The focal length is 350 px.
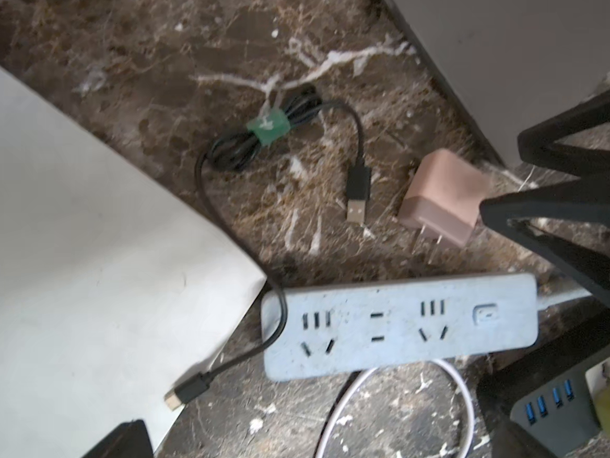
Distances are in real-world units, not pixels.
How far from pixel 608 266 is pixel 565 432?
0.430 ft

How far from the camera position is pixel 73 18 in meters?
0.198

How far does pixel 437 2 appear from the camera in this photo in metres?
0.223

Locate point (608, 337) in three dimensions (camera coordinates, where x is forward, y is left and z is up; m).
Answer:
(0.231, -0.208, -0.070)

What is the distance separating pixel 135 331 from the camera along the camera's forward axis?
0.612 ft

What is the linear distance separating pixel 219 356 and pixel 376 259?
112mm

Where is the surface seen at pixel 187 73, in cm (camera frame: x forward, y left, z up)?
(20.8, 6.8, 8.4)

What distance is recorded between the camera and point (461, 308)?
0.676 ft

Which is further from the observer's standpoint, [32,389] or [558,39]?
[558,39]

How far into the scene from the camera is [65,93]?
0.644 feet

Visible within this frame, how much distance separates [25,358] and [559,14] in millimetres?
376

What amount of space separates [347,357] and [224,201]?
0.363ft

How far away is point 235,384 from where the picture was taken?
0.684 feet

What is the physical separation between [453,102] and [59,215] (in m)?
0.237

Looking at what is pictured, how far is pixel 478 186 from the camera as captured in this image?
212mm

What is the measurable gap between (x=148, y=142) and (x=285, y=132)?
0.078 metres

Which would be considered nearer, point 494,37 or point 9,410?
point 9,410

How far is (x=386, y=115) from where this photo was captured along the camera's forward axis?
0.230m

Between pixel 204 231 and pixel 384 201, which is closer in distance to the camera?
pixel 204 231

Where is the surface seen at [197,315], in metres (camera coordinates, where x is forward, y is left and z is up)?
(0.192, 0.059, -0.044)

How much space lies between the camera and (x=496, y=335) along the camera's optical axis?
0.210 m
